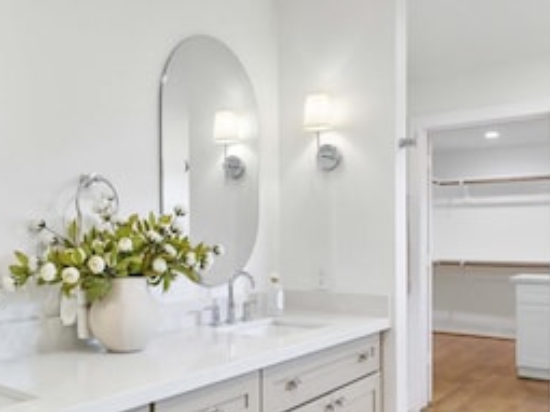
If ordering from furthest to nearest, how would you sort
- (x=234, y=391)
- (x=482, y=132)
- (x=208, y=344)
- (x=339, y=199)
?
(x=482, y=132)
(x=339, y=199)
(x=208, y=344)
(x=234, y=391)

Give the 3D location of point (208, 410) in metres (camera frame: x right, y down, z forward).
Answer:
(-0.19, 0.57, 1.54)

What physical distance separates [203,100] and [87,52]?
599mm

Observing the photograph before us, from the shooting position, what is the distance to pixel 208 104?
2.48 m

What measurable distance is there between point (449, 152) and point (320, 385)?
5935mm

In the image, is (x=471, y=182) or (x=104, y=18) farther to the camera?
(x=471, y=182)

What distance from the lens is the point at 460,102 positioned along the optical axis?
13.4ft

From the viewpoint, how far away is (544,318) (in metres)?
5.03

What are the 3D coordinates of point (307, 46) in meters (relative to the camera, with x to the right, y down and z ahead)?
(0.14, -0.75, 2.89)

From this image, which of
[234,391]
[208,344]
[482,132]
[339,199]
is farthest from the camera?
[482,132]

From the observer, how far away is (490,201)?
23.8ft

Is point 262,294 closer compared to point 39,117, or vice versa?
point 39,117

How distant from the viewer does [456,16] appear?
3.24m

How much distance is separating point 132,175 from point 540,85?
2.84 meters

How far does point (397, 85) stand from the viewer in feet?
8.58

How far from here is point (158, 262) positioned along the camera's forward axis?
5.92 ft

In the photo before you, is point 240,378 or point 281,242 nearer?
point 240,378

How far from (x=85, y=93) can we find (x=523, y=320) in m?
4.44

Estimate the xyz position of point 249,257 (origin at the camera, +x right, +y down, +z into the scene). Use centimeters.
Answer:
(-13, 25, 270)

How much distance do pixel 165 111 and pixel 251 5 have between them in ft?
2.75

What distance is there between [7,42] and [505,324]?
6881mm

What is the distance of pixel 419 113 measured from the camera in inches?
167

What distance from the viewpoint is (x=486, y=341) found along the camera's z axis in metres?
7.02
